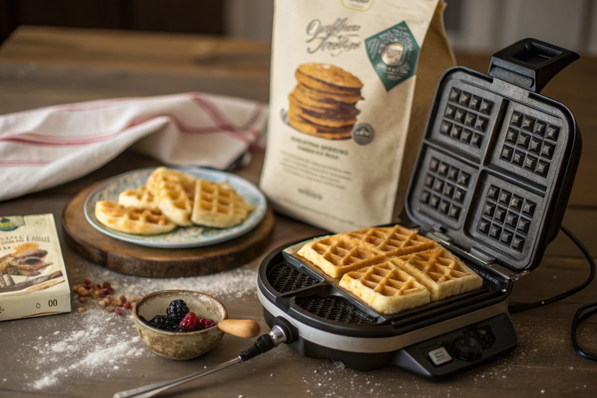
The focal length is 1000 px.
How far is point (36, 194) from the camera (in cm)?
141.5
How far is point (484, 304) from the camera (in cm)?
104.7
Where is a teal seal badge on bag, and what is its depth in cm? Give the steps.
Pixel: (393, 54)
Edges: (392, 87), (394, 25)
Size in pixels = sqrt((394 - 392)**2 + (87 - 25)**2) = 62 px
Actual size ~ 7.6 cm
Depth = focal length * actual size / size in pixels = 1000 * 7.6 / 62 = 122.6 cm
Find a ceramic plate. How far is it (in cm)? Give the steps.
Pixel: (179, 232)
Edges: (84, 209), (263, 212)
Size in pixels = sqrt((263 - 84)**2 + (212 - 209)**2) = 179 px
Actual size ~ 23.2 cm
Depth = focal length * actual size / size in pixels = 1000 * 23.2 / 179 = 129.6 cm
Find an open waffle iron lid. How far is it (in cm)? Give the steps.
Pixel: (498, 160)
Edges: (478, 262), (521, 41)
Size in pixels = sqrt((521 - 478)**2 + (262 - 41)**2) = 225 px
Actual size ~ 25.2 cm
Depth = focal length * actual size / size in pixels = 1000 * 25.2 / 225 = 112.0 cm
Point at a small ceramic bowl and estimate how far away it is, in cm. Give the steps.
Pixel: (179, 339)
Edges: (135, 321), (226, 319)
Size in pixels = sqrt((226 - 135)**2 + (321 - 319)**2) = 91 px
Actual size ~ 9.3 cm
Depth = focal length * actual size / size in pixels = 1000 * 9.3 / 91 = 102.2 cm
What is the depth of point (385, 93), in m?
1.236
